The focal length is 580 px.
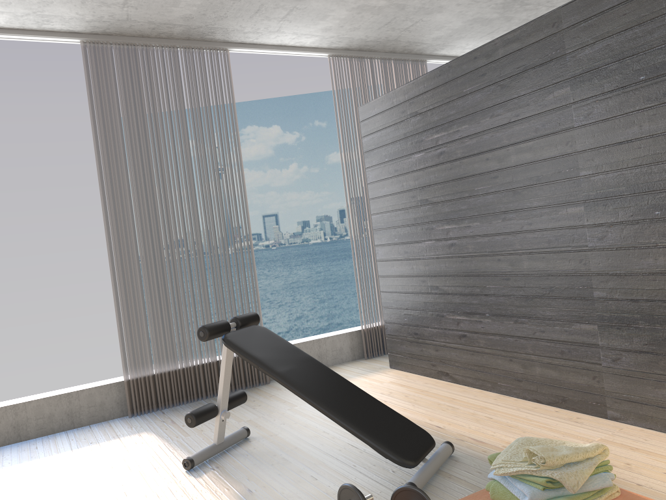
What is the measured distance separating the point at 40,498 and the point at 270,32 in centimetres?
349

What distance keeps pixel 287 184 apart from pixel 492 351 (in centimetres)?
3079

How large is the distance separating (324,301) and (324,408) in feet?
103

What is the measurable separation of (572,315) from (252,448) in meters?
1.89

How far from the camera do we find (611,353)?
9.61 ft

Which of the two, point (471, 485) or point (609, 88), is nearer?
point (471, 485)

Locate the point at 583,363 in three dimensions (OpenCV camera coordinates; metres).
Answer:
(1.34, 0.61, 3.08)

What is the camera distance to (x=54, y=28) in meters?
3.96

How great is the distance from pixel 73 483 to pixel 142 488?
46 cm

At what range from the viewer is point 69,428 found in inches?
159

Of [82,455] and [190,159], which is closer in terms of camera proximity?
[82,455]

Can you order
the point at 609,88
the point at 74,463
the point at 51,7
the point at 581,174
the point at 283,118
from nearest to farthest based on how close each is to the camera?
the point at 609,88 < the point at 581,174 < the point at 74,463 < the point at 51,7 < the point at 283,118

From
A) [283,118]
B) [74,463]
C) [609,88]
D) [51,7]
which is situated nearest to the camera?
[609,88]

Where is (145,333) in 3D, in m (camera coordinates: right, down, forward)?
(-1.38, 0.61, 4.24)

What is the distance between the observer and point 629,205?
2750mm

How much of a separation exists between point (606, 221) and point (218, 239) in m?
2.81

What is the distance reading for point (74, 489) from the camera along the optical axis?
116 inches

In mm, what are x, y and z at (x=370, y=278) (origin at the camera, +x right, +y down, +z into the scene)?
(338, 256, 5213)

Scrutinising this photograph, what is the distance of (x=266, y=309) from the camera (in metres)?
34.0

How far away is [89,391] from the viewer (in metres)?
4.12

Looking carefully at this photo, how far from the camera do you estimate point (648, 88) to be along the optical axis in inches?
103

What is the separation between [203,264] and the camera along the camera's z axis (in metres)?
4.49

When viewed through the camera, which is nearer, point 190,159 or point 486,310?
point 486,310
